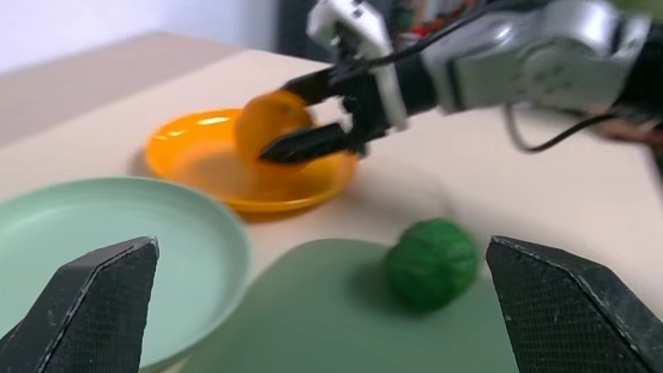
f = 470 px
| the bumpy dark green ball - width (cm) | 6 |
| closer to viewer the yellow-orange plate vs the bumpy dark green ball | bumpy dark green ball |
| straight-line distance the yellow-orange plate at pixel (190, 150) to the bumpy dark green ball at pixel (432, 264) (cm) | 28 |
